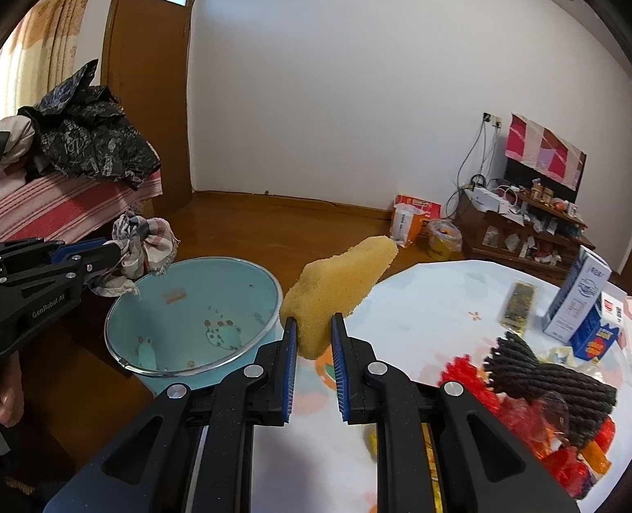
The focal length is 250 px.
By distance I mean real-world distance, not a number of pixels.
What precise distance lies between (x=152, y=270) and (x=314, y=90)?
6.161 ft

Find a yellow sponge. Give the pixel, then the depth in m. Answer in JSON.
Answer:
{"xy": [339, 277], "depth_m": 0.125}

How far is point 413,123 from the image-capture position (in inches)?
61.82

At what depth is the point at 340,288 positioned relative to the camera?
0.412ft

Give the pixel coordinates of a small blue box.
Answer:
[597, 337]

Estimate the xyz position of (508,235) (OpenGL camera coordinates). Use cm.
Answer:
(135.9, 15.4, -139.1)

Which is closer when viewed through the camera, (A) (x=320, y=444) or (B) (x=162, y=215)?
(A) (x=320, y=444)

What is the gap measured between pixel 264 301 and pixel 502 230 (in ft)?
5.688

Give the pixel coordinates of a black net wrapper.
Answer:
[551, 380]

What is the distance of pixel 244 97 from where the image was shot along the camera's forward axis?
167.5 centimetres

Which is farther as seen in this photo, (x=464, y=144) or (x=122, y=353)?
(x=464, y=144)

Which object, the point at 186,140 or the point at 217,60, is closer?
the point at 217,60

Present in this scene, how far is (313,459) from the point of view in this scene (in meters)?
0.129

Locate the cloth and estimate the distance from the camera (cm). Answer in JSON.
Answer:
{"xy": [141, 247], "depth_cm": 18.0}

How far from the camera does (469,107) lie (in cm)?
138.3

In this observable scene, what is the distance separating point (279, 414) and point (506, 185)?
6.900ft

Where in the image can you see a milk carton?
[579,298]

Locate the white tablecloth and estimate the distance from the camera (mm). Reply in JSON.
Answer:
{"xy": [436, 302], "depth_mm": 276}

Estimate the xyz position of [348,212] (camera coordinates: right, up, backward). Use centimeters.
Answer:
(26.7, 35.8, -203.8)

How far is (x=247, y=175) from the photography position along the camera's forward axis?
6.757 feet

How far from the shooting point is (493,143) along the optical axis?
145.6 cm

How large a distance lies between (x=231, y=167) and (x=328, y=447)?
88.48 inches

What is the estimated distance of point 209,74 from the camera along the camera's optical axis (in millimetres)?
1567
